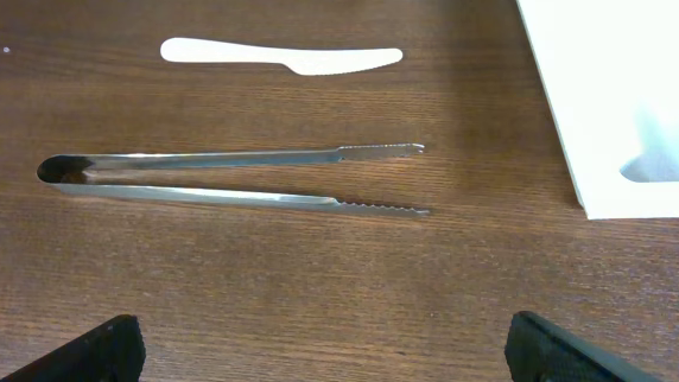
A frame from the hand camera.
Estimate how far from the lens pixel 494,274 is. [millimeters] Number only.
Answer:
192
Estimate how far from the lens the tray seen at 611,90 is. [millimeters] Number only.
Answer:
234
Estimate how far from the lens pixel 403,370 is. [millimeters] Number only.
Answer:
175
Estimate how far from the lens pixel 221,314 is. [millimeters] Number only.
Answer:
192
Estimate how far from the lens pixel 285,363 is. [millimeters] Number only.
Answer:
180
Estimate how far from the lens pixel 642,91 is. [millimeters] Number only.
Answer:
232
